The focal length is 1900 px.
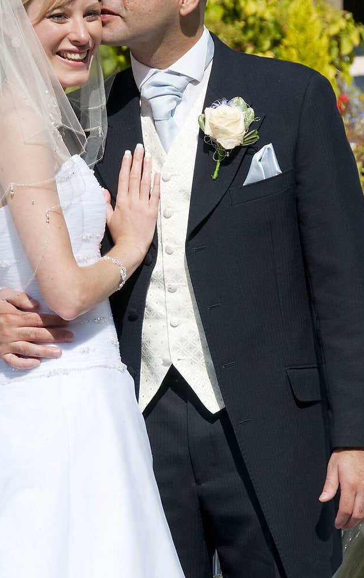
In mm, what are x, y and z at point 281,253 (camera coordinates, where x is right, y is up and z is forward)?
(226, 80, 4333)

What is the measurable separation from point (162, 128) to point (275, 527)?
0.99m

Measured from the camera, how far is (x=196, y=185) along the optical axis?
4.37m

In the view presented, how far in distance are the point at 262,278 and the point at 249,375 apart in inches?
8.8

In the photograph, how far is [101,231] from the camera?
14.7 ft

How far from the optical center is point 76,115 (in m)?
4.86

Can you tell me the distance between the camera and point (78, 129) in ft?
14.6

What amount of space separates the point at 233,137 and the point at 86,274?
456 mm

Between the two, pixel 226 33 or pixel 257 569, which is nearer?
pixel 257 569

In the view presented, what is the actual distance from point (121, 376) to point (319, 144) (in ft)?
2.34

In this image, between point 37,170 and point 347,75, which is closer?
point 37,170

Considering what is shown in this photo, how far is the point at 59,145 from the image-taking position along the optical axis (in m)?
4.28

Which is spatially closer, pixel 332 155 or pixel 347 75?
pixel 332 155

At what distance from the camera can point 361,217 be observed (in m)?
4.29

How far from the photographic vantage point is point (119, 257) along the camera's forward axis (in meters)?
4.30

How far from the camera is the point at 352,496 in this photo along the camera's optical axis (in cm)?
419

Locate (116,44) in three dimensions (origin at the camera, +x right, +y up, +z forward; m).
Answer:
(-0.16, 0.58, 4.54)

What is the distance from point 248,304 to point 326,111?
47 centimetres

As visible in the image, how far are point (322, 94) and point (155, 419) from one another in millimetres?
859

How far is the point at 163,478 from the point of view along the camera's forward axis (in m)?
4.47

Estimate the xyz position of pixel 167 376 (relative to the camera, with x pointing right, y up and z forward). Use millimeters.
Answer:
(-33, -204, 4454)
